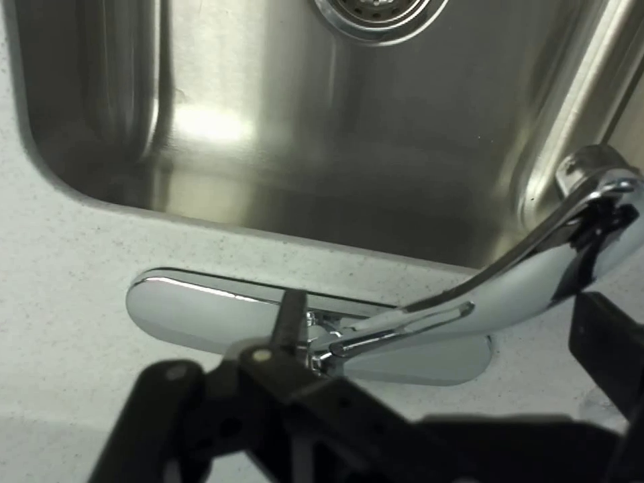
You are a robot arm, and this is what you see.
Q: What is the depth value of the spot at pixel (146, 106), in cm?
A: 41.9 centimetres.
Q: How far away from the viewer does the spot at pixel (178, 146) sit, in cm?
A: 43.4 centimetres.
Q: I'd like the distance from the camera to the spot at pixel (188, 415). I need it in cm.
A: 9.9 centimetres.
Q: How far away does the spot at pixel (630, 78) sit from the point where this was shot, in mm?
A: 355 millimetres.
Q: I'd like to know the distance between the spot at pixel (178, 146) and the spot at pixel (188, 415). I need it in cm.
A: 36.8 centimetres.
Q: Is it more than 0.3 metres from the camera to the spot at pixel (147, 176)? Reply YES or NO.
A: YES.
